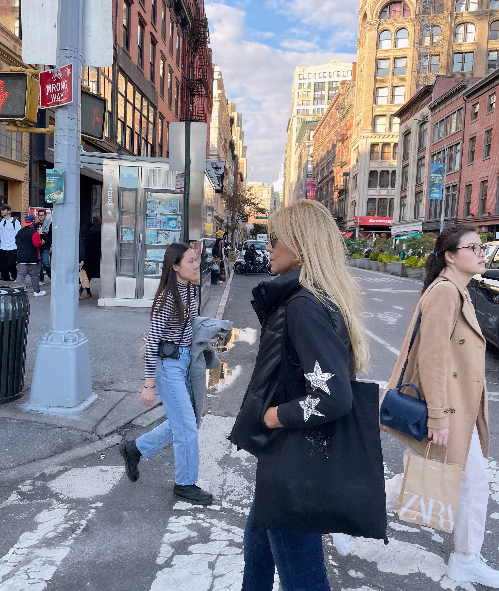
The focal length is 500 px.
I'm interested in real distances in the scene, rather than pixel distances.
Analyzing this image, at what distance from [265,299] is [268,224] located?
1.24 feet

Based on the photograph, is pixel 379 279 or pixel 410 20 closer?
pixel 379 279

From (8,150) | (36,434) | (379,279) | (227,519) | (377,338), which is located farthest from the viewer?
(379,279)

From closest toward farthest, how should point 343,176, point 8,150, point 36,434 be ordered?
point 36,434 → point 8,150 → point 343,176

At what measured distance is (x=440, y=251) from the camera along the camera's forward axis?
2.82 meters

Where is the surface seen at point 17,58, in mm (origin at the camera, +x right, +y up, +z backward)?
(-7126, 7260, -15211)

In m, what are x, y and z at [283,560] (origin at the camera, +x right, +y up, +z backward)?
(0.13, -0.98, -1.83)

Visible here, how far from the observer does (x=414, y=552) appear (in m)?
2.89

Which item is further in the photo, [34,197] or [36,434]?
[34,197]

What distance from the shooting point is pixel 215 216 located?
172 ft

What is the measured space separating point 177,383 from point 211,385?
2983 mm

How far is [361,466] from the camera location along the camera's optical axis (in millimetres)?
1697

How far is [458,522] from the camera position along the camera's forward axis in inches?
104

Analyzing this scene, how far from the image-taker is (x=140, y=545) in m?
2.87

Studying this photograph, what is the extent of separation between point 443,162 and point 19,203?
3787 cm

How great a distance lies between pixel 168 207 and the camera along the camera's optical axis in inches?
454

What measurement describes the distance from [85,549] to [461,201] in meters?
41.9

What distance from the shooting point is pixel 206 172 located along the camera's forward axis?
38.6 ft

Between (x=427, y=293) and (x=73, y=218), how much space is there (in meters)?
3.52

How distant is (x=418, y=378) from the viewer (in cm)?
262

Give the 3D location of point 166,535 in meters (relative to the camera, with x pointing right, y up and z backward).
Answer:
(-0.50, -1.45, -2.99)

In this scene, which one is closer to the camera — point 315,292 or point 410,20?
point 315,292

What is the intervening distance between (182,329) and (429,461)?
1.77 metres
